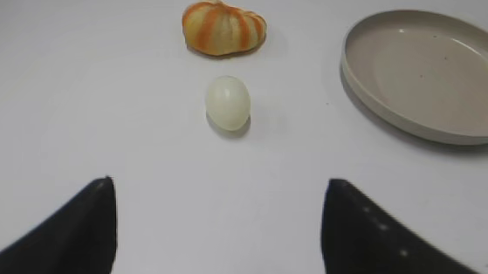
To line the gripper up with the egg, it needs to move 13 millimetres to the right.
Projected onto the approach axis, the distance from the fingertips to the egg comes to 300 millimetres.
